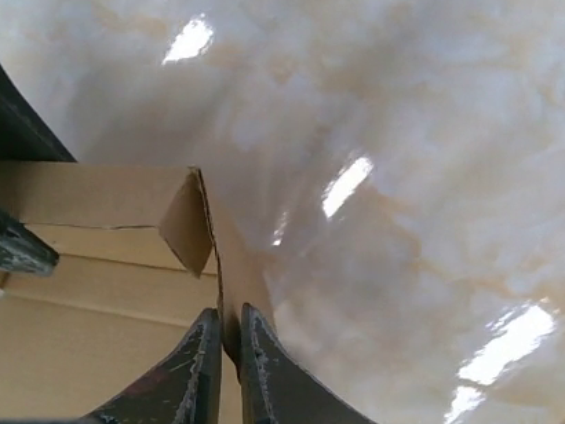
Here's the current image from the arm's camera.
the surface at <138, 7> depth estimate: 0.234 metres.
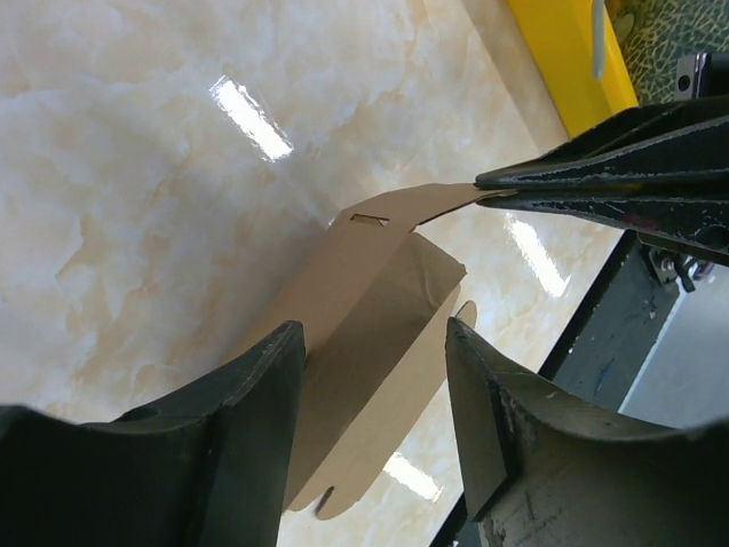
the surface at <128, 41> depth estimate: 0.183 metres.
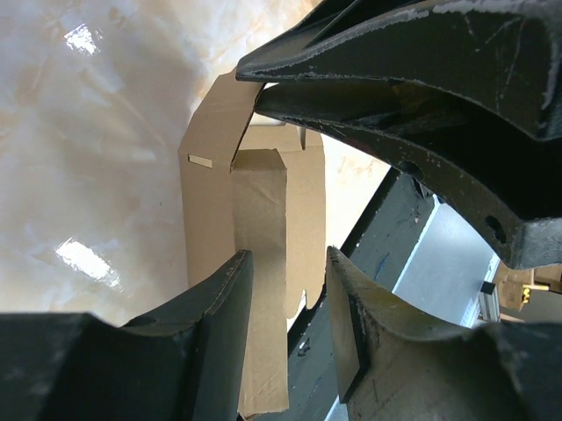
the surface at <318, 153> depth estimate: 0.291 metres.
